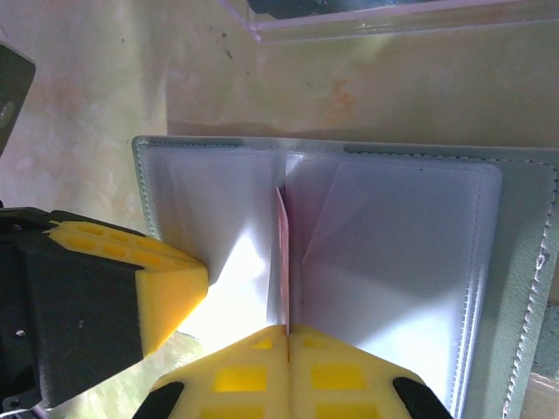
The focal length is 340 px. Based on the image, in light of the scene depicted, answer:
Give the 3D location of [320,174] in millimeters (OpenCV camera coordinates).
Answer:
(13, -12, 117)

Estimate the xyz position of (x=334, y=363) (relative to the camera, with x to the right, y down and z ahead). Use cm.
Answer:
(1.1, 3.2, 7.0)

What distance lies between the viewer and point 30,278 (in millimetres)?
105

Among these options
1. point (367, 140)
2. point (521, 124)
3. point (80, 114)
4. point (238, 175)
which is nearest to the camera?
point (521, 124)

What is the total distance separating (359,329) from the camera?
121 mm

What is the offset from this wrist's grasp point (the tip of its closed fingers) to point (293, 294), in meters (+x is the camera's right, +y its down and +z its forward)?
(0.002, -0.004, 0.037)

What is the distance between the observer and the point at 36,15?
0.640 feet

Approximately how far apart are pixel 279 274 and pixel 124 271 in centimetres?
5.6

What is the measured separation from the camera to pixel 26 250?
0.10 meters

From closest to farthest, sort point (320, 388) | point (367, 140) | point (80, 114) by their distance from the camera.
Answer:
point (320, 388) → point (367, 140) → point (80, 114)

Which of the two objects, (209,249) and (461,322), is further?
(209,249)

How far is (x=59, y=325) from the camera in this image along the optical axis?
0.11 meters

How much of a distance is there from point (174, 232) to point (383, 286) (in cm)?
10.0

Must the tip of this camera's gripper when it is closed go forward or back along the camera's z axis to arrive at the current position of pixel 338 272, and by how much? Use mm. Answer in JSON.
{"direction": "forward", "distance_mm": 27}

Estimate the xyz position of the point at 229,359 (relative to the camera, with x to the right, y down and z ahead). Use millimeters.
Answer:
(-11, 32, 72)

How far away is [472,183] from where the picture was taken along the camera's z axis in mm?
93

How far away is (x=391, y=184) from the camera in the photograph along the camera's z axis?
10.5 centimetres

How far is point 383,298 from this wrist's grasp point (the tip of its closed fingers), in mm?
39

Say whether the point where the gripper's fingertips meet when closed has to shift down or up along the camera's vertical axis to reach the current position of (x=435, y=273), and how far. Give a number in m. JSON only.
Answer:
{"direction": "up", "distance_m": 0.017}

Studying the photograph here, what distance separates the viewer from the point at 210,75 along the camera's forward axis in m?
0.14

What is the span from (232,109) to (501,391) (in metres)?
0.13

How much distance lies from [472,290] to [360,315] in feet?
0.12

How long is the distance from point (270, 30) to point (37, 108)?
185 mm

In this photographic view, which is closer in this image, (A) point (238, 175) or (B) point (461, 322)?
(B) point (461, 322)

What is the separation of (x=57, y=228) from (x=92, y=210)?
88mm

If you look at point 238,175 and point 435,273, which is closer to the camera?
point 435,273

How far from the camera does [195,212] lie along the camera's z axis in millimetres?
152
